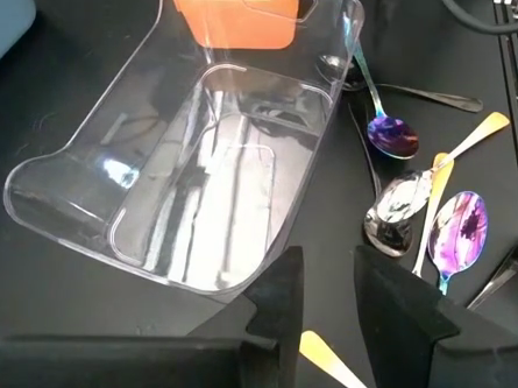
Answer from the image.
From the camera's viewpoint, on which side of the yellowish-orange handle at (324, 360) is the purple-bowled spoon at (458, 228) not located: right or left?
left
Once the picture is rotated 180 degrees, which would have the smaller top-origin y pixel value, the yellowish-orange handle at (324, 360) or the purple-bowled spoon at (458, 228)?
the yellowish-orange handle
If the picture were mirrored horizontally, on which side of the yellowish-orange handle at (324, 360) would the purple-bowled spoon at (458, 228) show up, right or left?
left
